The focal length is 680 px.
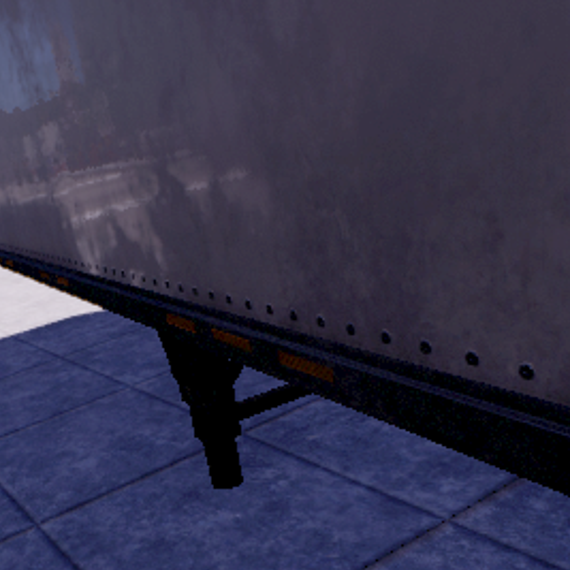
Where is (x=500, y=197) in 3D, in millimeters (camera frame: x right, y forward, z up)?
(335, 1281, 124)

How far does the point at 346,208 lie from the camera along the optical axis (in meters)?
1.62

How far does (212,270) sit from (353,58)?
2.96ft

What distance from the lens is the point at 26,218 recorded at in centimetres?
430

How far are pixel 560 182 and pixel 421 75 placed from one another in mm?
328

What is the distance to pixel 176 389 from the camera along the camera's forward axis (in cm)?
462

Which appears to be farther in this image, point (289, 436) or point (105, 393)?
point (105, 393)

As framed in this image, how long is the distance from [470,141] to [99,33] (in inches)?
65.7

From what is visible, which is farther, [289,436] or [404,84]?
[289,436]

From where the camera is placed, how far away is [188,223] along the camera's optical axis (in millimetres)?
2305

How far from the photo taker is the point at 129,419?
420cm

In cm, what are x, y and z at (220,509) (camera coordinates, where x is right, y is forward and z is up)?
(-28, 298, -101)

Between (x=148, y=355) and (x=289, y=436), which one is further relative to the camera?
(x=148, y=355)

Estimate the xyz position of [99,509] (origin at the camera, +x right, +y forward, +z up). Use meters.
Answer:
(-0.90, 3.11, -1.08)

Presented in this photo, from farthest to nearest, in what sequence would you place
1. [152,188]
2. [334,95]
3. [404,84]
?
1. [152,188]
2. [334,95]
3. [404,84]

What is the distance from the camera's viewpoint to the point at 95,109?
2.76 m

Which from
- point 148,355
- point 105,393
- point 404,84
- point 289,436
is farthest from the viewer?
point 148,355

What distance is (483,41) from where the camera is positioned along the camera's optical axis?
125 centimetres

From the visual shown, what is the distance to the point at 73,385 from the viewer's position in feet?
16.6

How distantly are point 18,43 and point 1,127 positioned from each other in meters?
0.92

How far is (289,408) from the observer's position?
4.02m

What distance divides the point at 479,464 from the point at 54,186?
2.44 m

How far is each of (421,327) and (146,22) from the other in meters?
1.31
